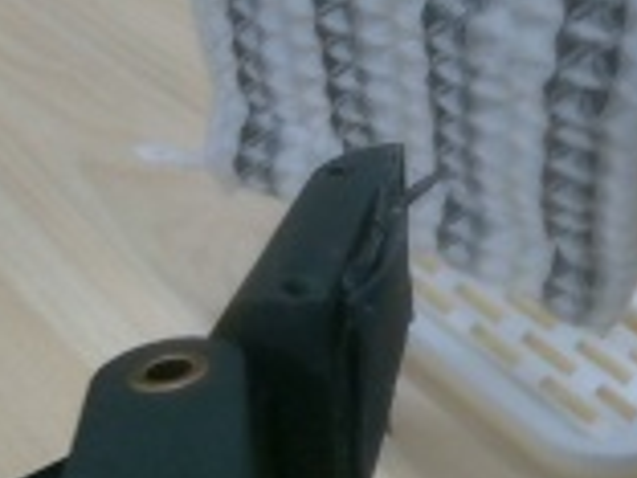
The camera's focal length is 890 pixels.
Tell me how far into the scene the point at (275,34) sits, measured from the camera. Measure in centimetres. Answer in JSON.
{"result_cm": 23.7}
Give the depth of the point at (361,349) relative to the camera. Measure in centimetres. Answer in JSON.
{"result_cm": 7.8}
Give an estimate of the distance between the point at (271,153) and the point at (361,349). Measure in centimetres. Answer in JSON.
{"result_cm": 19.5}
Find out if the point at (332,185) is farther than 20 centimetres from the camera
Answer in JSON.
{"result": false}
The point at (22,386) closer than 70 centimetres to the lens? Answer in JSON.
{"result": true}
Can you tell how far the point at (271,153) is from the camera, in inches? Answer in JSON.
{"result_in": 10.6}
